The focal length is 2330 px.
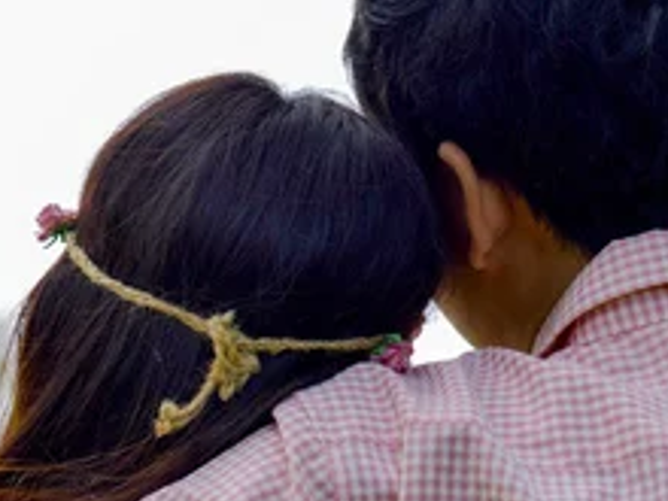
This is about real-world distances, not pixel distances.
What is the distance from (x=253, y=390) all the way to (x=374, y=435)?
17cm

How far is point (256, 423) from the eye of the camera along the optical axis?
65.3 inches

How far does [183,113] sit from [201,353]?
20 cm

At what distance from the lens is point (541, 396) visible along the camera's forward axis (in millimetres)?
1613

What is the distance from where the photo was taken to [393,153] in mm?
1793

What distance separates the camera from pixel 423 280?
1.78 meters

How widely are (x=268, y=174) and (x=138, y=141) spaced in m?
0.11

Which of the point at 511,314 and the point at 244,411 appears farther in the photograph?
the point at 511,314

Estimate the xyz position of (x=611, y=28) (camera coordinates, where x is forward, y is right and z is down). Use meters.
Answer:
(1.90, 0.22, -0.18)

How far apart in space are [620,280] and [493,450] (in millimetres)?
278

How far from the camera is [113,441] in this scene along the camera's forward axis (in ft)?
5.60

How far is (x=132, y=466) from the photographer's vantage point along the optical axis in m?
1.69

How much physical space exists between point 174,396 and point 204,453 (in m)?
0.06

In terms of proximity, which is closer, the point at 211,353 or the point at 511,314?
the point at 211,353

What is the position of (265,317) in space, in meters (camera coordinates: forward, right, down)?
(1.69, -0.05, 0.05)

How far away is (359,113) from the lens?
182cm

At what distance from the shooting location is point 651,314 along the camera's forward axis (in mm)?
1738

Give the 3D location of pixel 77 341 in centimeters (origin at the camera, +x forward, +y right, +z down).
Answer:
(174, -19, 7)

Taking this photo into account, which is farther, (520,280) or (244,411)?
(520,280)

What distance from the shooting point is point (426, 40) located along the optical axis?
1.93 meters

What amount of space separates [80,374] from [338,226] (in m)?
0.22
